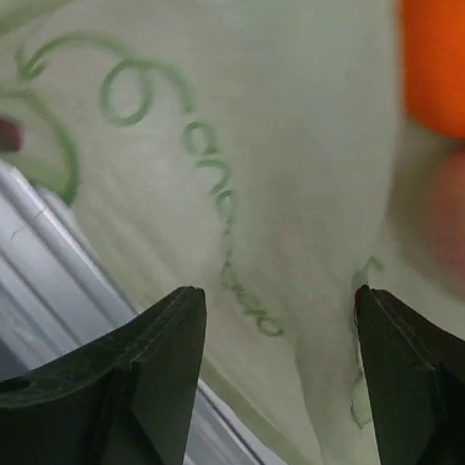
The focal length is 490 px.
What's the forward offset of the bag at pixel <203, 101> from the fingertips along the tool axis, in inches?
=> 4 inches
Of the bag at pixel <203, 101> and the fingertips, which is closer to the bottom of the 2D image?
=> The fingertips
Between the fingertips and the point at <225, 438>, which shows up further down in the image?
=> The point at <225, 438>
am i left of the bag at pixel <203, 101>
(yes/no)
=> No
